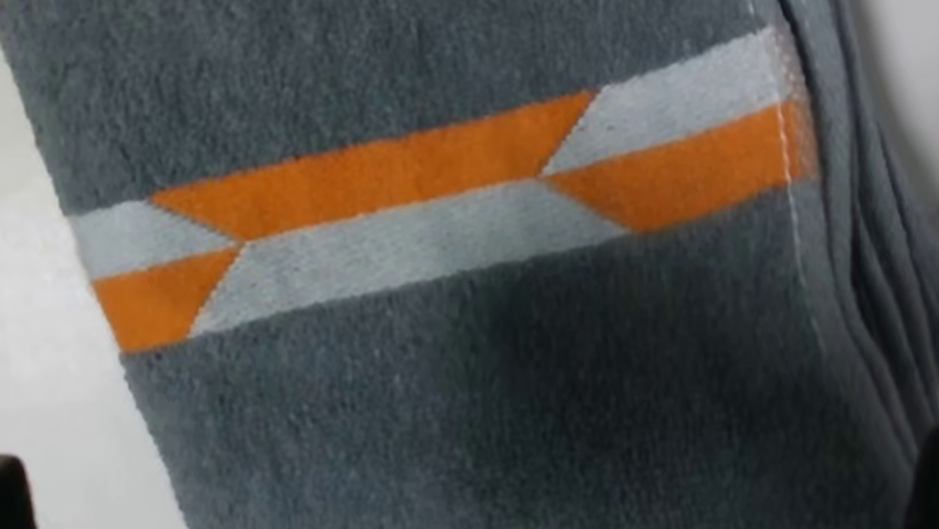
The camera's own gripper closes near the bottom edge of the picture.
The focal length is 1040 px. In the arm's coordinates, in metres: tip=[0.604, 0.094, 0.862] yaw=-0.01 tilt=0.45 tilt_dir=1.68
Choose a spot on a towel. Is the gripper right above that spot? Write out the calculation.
Towel: at (529, 301)
Going straight down, the gripper lands at: (469, 435)
Gap right in the image ≈ 0.012 m
Gap up in the image ≈ 0.025 m
Image right, in the arm's axes = (cos(yaw), sin(yaw)) = (cos(-0.01), sin(-0.01)) = (1.000, -0.010)
Image up, in the arm's axes = (-sin(yaw), cos(yaw)) = (0.010, 1.000)
Move = gap right × image right + gap up × image up = 0.012 × (1.000, -0.010) + 0.025 × (0.010, 1.000) = (0.012, 0.025) m
New position = tip + move = (0.604, 0.094) + (0.012, 0.025) = (0.616, 0.119) m
Length of the move = √(0.012² + 0.025²) = 0.028 m
Lined up (within 0.02 m)? 0.028 ≥ 0.02, so no
